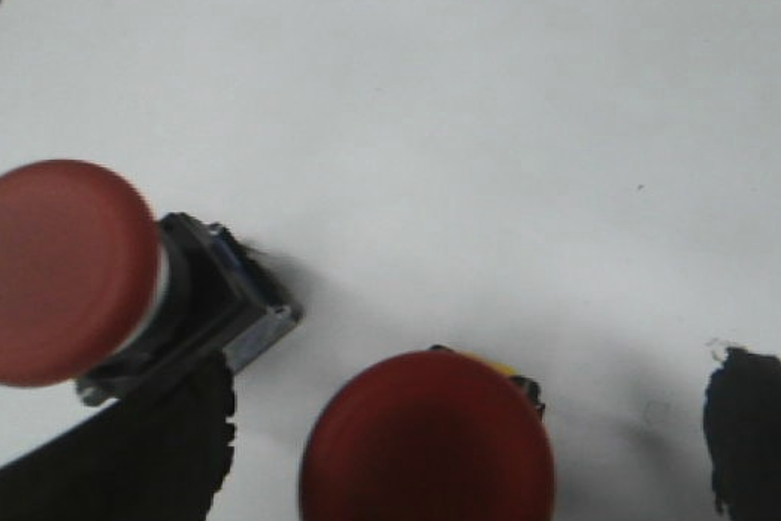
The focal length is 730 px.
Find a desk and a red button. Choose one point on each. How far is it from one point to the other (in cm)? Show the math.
Desk: at (518, 103), depth: about 20.5 cm
Red button: at (426, 484), depth: about 10.9 cm
Offset across the image: about 7.6 cm
Depth offset = 20.5 - 10.9 = 9.6 cm
Total distance = sqrt(offset across the image^2 + depth offset^2) = sqrt(7.6^2 + 9.6^2) = 12.2 cm
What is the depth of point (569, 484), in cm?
17.9
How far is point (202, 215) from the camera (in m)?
0.202
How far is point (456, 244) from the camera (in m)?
0.196
